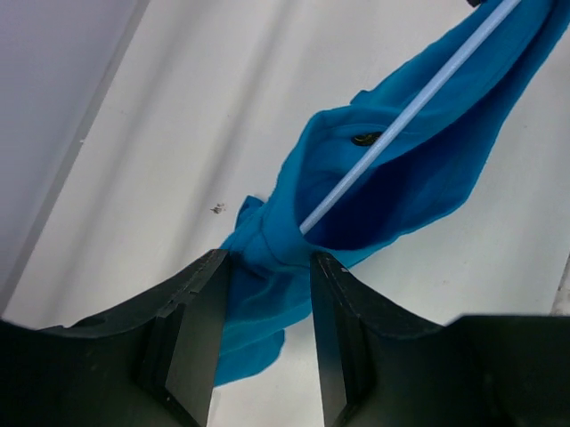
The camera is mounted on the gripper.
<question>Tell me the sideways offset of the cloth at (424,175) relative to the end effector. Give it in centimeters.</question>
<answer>Right: 8.8cm</answer>
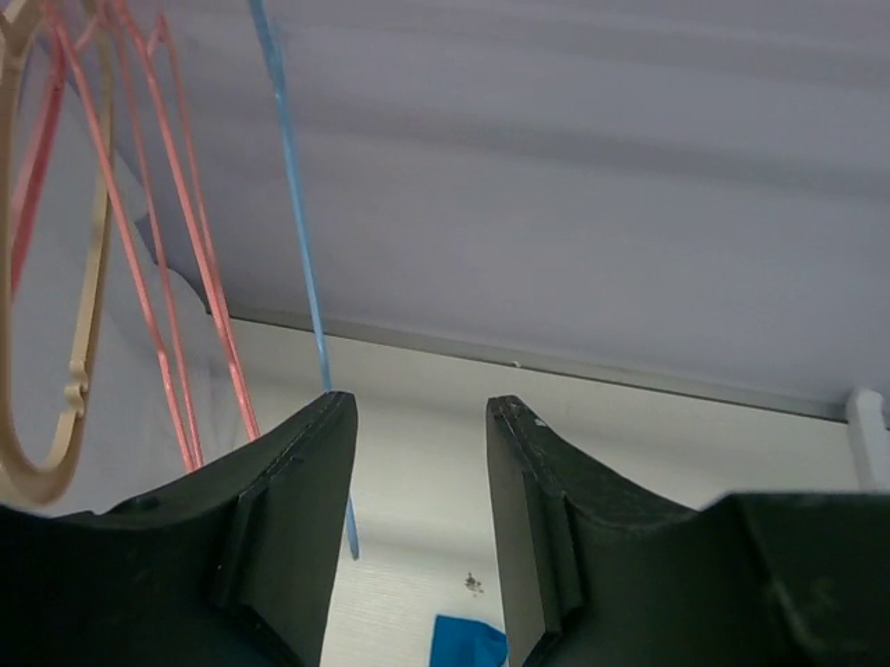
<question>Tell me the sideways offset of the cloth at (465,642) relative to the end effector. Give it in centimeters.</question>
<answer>Right: 2.8cm</answer>
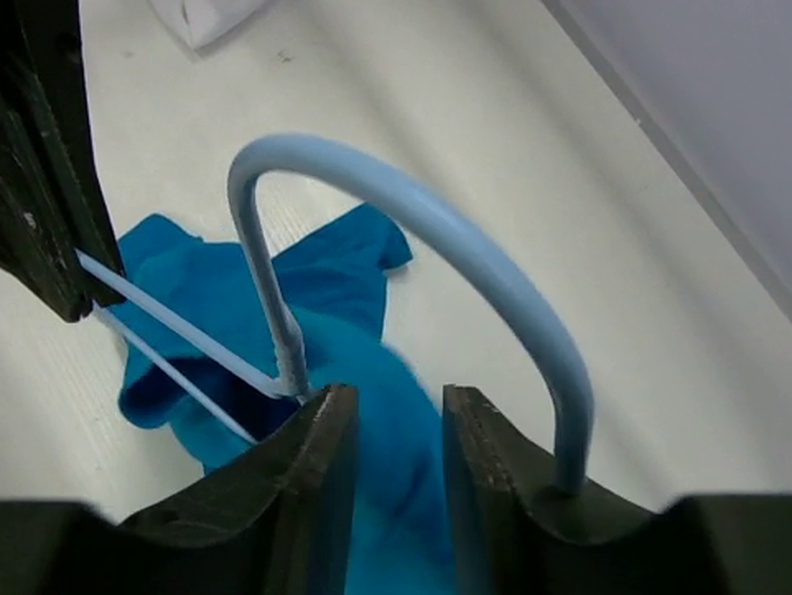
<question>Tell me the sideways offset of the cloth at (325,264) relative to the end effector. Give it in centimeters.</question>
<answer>Left: 5.8cm</answer>
